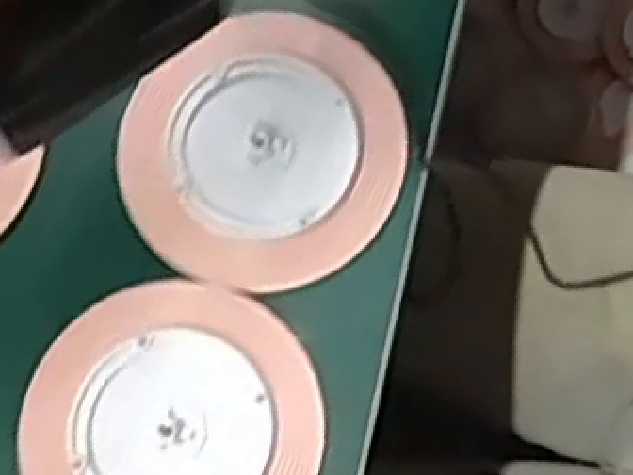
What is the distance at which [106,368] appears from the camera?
1.297 ft

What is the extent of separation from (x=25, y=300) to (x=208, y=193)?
0.076m

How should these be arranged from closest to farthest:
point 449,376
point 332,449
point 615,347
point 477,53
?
point 332,449 < point 615,347 < point 449,376 < point 477,53

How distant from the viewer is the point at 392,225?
395 millimetres

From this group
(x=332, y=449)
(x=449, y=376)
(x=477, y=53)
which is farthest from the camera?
(x=477, y=53)

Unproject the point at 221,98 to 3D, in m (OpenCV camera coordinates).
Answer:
(-0.034, -0.050, 0.411)

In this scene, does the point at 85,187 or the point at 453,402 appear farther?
the point at 453,402

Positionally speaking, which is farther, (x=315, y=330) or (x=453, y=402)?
(x=453, y=402)

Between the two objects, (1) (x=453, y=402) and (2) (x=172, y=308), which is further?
(1) (x=453, y=402)

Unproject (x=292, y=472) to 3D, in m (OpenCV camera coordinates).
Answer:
(-0.008, 0.080, 0.384)

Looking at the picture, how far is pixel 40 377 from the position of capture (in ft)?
1.312

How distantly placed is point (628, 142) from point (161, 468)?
0.666 meters

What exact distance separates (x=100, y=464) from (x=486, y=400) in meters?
0.300

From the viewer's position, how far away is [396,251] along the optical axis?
39.6 centimetres

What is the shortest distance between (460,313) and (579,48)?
422 mm

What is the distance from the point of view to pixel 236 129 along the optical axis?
40.8 centimetres

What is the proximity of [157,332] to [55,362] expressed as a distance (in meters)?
0.037

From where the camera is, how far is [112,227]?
1.349ft

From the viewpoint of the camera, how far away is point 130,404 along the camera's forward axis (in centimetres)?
39.2

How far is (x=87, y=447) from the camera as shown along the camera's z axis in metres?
0.390

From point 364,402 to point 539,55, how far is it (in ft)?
2.082

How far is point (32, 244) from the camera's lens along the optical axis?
16.25 inches

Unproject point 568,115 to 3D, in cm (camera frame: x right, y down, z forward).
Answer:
(21.7, -10.5, 95.3)
